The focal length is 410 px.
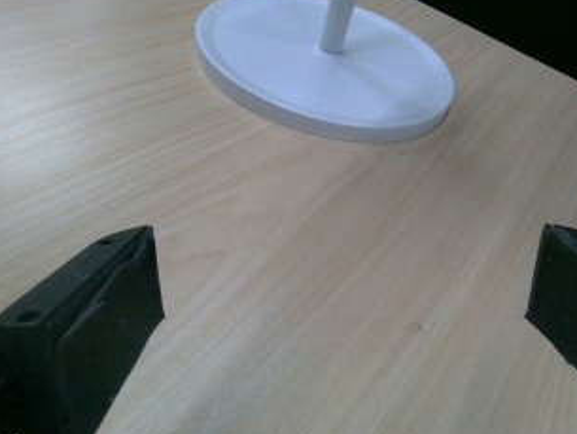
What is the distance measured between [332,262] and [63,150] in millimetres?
150

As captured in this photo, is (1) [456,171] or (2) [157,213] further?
(1) [456,171]

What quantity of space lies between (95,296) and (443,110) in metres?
0.285

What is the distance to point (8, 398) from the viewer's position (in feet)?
0.203

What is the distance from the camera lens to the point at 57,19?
29.8 centimetres

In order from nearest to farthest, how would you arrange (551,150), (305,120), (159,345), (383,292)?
(159,345), (383,292), (305,120), (551,150)

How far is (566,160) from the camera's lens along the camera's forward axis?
1.002 ft

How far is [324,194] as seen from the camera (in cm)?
23.0

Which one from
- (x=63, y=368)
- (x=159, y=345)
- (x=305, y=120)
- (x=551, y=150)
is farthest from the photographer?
(x=551, y=150)

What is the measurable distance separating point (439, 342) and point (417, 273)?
0.036 m

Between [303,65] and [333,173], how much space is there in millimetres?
103

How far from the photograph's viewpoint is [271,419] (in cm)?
14.8

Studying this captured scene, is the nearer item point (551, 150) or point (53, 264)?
point (53, 264)

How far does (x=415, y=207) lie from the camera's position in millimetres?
237

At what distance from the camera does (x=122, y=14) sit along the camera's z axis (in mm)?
321

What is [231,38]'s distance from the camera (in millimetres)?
304

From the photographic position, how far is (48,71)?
258mm

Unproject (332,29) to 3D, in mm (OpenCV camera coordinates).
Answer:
(33, -142, 308)

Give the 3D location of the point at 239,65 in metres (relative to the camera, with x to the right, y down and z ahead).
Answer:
(-0.033, -0.103, 0.281)

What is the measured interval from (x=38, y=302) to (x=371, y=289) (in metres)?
0.151

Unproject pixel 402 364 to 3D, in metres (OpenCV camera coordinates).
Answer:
(0.048, 0.062, 0.170)

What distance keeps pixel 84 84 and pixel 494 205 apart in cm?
26.6

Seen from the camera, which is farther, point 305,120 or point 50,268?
point 305,120
